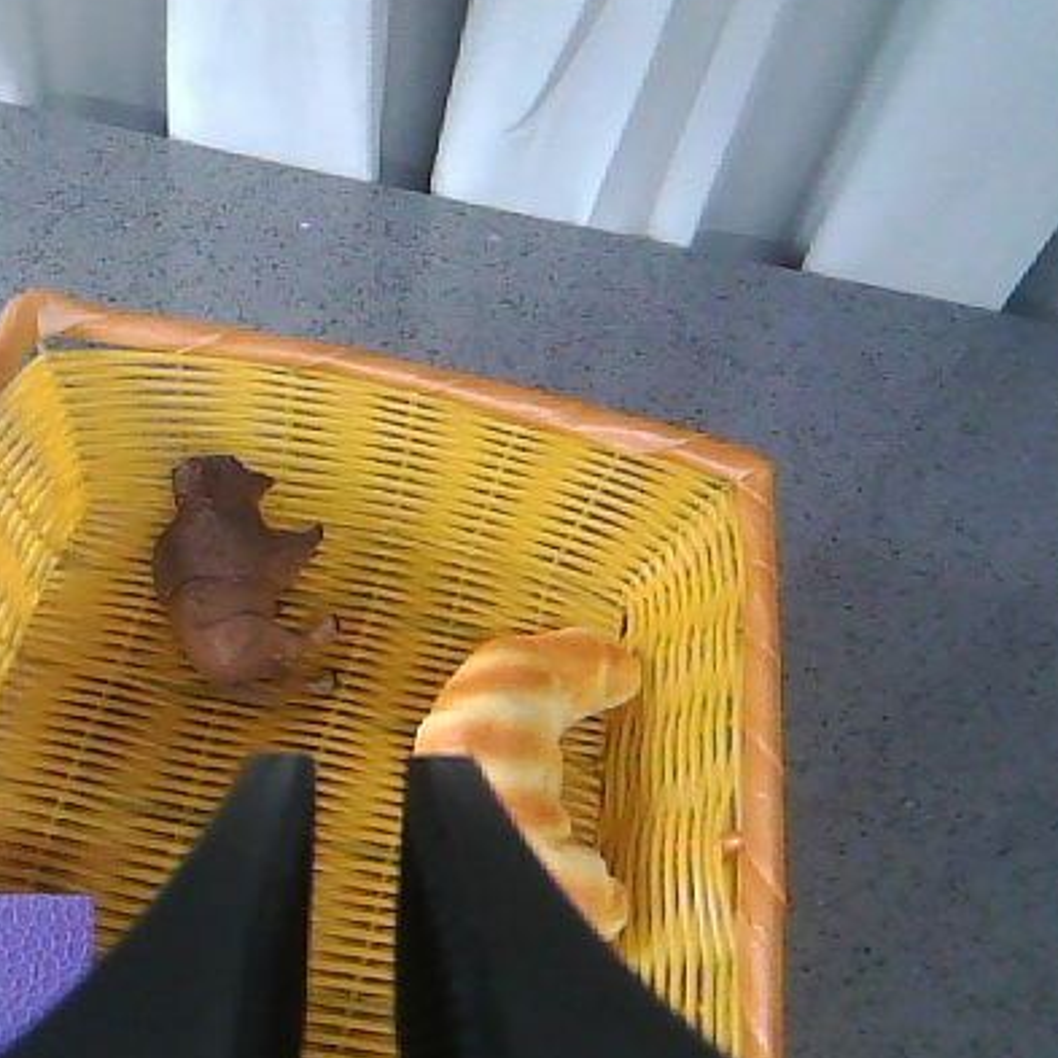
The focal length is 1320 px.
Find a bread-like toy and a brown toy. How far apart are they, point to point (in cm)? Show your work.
Bread-like toy: pixel (518, 693), depth ≈ 43.9 cm
Brown toy: pixel (224, 566), depth ≈ 46.1 cm
Offset in the image plane ≈ 10.8 cm
Depth offset = 46.1 - 43.9 = 2.2 cm
Distance = √(offset in the image plane² + depth offset²) = √(10.8² + 2.2²) = 11.0 cm
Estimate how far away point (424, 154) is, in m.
0.638
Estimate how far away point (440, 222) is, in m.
0.629
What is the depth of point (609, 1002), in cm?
7.5
